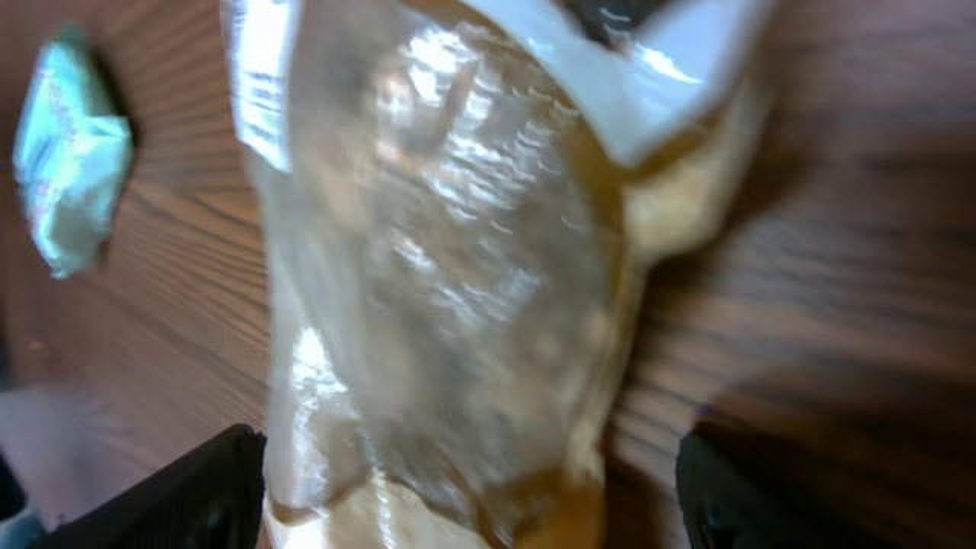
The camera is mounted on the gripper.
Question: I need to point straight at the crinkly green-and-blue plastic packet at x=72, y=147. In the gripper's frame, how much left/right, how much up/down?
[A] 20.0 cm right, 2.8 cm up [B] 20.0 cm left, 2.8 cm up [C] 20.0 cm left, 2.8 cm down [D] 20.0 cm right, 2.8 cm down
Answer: [B]

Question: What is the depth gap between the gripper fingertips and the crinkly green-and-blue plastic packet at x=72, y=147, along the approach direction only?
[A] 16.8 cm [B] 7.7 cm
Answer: [A]

